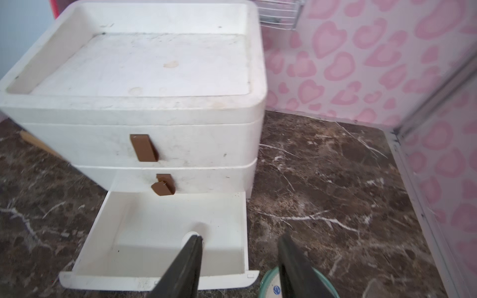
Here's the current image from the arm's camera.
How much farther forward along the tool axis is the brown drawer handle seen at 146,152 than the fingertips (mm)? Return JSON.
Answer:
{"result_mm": 103}
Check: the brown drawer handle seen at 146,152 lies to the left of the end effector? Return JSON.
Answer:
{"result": true}
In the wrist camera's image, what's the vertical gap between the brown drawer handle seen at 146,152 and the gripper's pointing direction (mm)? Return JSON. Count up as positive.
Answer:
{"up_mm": 1}
